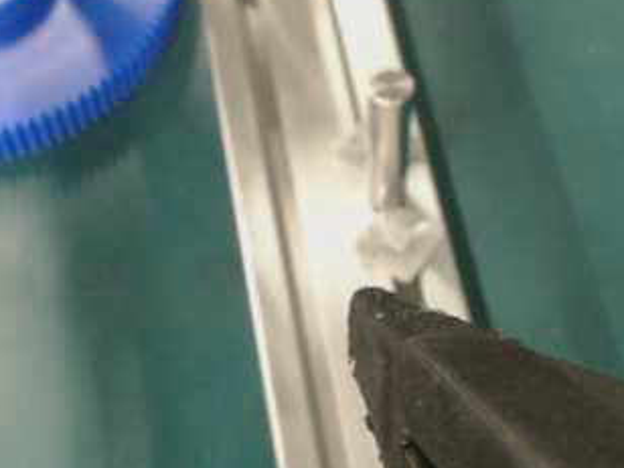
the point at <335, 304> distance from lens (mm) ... 385
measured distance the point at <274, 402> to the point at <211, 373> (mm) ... 28
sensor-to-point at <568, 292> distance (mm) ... 405
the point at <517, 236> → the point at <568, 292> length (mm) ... 24
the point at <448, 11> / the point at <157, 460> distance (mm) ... 191
